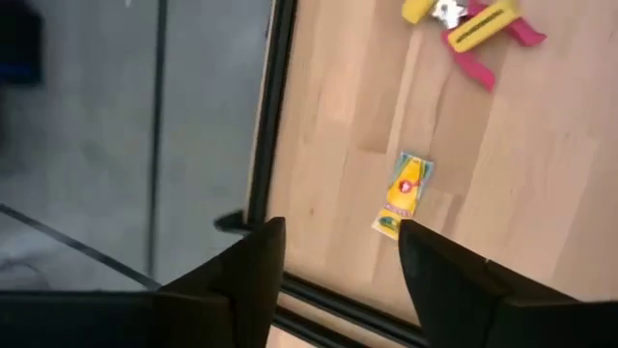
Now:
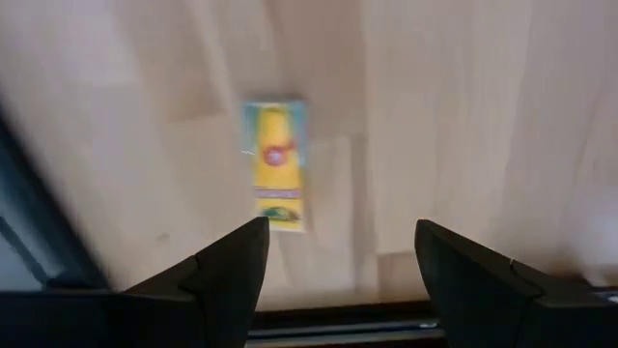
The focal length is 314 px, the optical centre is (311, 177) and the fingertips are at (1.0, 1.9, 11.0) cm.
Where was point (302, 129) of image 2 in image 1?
[427, 178]
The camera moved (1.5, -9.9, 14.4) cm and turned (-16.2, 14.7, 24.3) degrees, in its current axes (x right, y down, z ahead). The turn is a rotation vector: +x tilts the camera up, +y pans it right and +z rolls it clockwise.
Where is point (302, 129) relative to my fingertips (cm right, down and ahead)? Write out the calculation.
Match in image 1: (427, 178)
Lens distortion: small
Without the rotation = (427, 178) rotated by (16.2, -14.7, -24.3) degrees = (319, 60)
Parallax in y = 60 − 129 = -69 px
Pixels from centre = 60 − 177 = -117 px
Depth = (focal length × move down − pixels from centre × move ahead) ÷ parallax = (314 × (-9.9) − (-117) × 14.4) ÷ (-69) = (-3108.6 − (-1684.8)) ÷ (-69) = -1423.8 ÷ (-69) = 20.6 cm
Right of the camera = (x − centre x) × depth ÷ focal length = (302 − 311) × 20.6 ÷ 314 = -0.6 cm
Down from the camera = (y − centre y) × depth ÷ focal length = (129 − 177) × 20.6 ÷ 314 = -3.1 cm
Offset = (right, down, depth) − fingertips = (-0.6, -3.1, 20.6) − (1.0, 1.9, 11.0) = (-1.6, -5.0, 9.6) cm
Between the fingers? no
